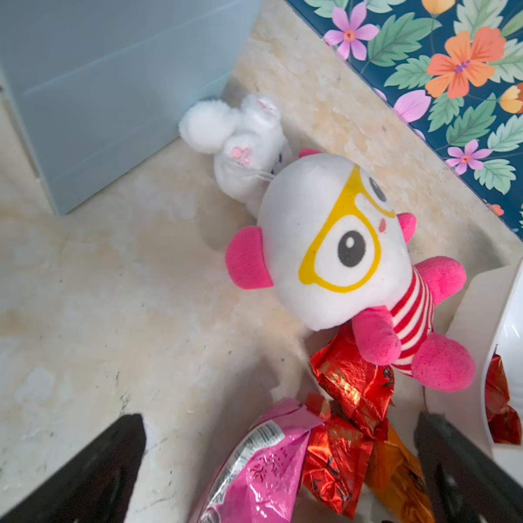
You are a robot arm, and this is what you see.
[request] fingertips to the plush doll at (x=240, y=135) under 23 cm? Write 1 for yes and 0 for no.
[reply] 1
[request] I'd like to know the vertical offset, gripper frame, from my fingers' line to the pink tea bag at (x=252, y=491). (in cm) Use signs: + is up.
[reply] -10.0
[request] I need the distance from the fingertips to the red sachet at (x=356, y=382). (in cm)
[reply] 14.5
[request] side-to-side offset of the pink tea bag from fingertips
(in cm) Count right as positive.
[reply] -2.0
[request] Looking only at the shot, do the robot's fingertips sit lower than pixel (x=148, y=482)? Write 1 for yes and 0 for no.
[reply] 0
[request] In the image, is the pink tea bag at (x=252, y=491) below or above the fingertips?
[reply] below
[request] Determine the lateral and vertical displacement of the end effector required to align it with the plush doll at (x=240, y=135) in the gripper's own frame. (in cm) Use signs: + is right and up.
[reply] (-3.1, 7.1)
